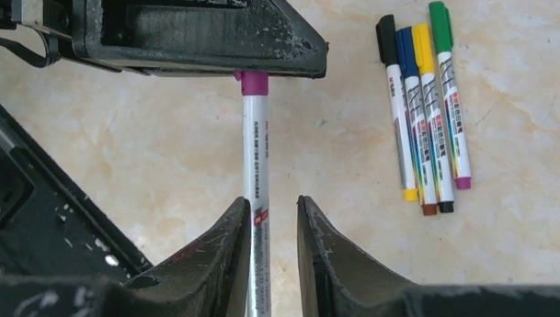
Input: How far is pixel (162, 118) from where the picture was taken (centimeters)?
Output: 33.2 cm
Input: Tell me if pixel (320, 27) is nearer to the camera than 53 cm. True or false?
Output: True
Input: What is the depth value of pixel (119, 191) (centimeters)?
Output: 32.7 cm
